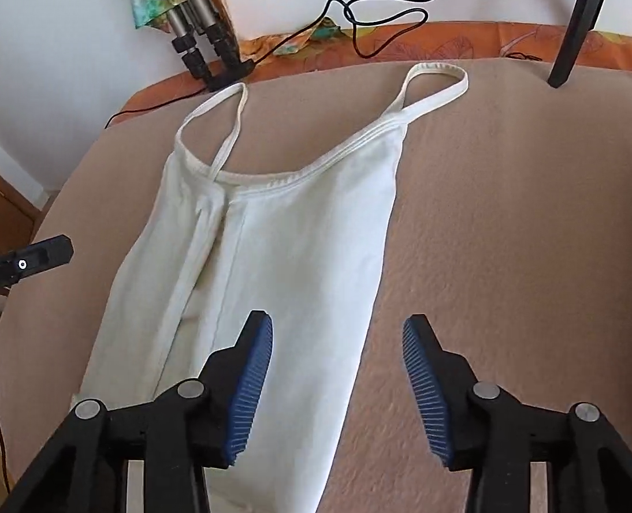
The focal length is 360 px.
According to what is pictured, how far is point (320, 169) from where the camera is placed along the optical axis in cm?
22.9

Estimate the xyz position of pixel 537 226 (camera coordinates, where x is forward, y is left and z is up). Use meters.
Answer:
(0.163, -0.118, 0.014)

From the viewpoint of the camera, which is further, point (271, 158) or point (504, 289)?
point (271, 158)

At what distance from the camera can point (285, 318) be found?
0.622ft

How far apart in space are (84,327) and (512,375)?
0.310 meters

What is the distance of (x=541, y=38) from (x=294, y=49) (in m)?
0.265

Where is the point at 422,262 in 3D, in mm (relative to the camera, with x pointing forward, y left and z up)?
(179, -55, -3)

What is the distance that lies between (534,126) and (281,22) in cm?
32.5

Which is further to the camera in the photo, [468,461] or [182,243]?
[182,243]

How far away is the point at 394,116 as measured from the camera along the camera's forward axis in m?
0.222

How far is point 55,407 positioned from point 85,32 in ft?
1.947

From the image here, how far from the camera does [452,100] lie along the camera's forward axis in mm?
232

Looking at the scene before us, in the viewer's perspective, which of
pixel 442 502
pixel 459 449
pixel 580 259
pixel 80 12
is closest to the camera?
pixel 459 449

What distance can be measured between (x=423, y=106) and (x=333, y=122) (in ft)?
0.238

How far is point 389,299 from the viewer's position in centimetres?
17.5

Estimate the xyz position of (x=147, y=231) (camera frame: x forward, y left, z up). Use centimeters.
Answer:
(27.0, 14.0, 1.9)

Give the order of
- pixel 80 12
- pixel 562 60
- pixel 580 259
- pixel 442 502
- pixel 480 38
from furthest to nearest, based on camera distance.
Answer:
pixel 80 12, pixel 480 38, pixel 562 60, pixel 580 259, pixel 442 502

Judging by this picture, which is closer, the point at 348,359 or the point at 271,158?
the point at 348,359

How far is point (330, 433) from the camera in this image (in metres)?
0.150

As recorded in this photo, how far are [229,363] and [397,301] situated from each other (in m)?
0.104

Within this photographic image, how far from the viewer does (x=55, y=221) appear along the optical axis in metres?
0.396

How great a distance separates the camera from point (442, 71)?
0.254 m

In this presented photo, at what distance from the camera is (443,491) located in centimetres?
11.9
